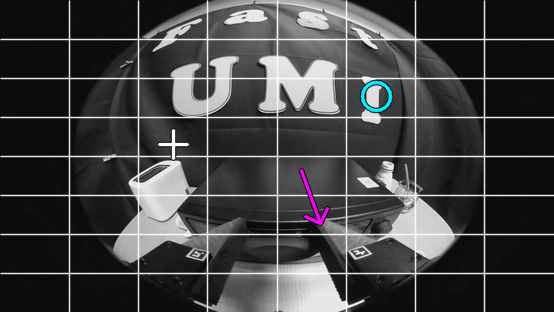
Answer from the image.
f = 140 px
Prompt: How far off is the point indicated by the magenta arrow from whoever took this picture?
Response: Around 12.4 cm.

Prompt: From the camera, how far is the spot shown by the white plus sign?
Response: Around 50.1 cm.

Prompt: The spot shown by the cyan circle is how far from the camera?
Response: Around 58.8 cm.

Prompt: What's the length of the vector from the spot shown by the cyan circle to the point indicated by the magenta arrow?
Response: Around 84.4 cm.

